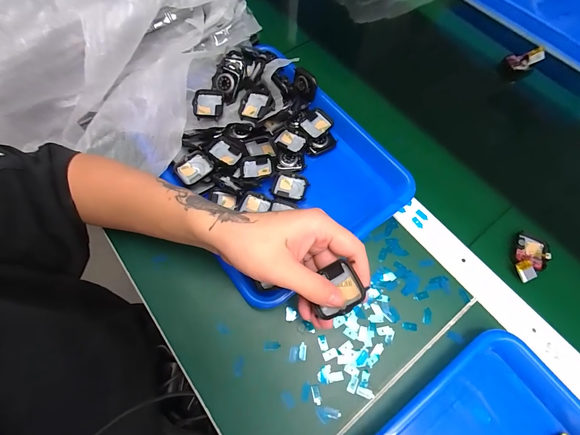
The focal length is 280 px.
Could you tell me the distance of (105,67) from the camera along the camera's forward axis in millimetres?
334

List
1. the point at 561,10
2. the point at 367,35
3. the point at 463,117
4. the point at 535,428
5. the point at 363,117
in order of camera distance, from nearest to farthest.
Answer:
the point at 535,428 → the point at 363,117 → the point at 561,10 → the point at 463,117 → the point at 367,35

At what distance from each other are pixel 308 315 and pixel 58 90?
394mm

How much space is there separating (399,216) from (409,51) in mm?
565

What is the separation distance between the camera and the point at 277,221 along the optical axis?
225 millimetres

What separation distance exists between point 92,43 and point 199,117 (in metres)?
0.131

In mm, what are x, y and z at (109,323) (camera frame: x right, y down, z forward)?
(-204, 120, 321)

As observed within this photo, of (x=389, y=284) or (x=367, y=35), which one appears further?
(x=367, y=35)

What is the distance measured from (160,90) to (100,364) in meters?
0.326

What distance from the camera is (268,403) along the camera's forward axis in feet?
0.952

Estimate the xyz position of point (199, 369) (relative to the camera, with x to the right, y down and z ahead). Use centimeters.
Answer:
(-9.5, 15.9, 29.7)

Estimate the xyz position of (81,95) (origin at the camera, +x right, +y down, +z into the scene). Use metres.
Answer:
(-0.261, -0.153, 0.357)

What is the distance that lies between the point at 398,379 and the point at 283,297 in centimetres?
14.7

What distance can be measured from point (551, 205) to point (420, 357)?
0.445 m

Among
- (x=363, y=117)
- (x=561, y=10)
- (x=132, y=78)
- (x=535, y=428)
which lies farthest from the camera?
(x=561, y=10)

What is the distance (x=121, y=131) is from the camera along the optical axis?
0.372m

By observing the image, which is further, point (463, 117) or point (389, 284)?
point (463, 117)

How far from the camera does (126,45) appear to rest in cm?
33.8

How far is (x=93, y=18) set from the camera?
326mm

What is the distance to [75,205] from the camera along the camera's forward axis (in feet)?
0.970

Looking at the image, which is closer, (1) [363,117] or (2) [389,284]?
(2) [389,284]

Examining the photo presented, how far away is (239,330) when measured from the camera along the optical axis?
317 millimetres

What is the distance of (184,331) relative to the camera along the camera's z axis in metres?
0.313
